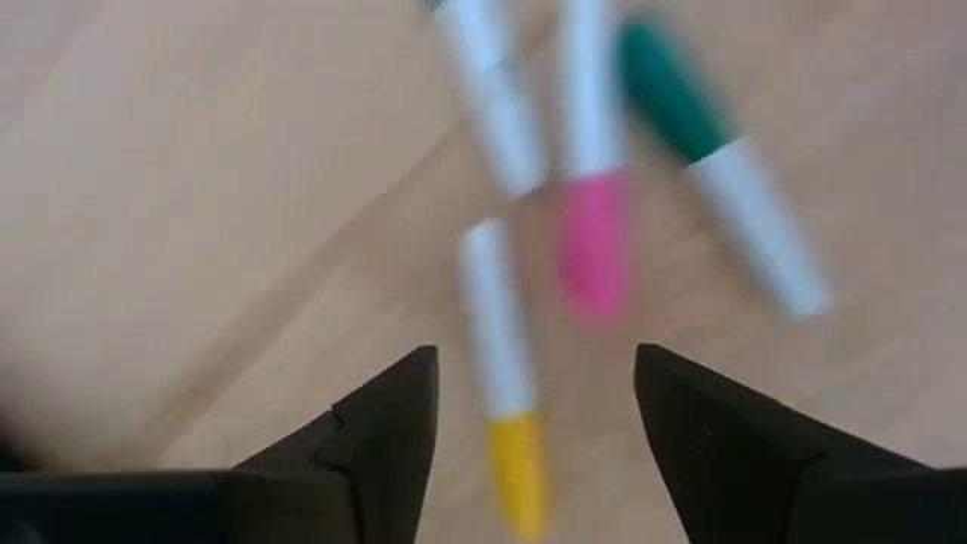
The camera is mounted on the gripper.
how far the yellow-capped marker @ (503, 390) from gripper fingers Answer: 1.0in
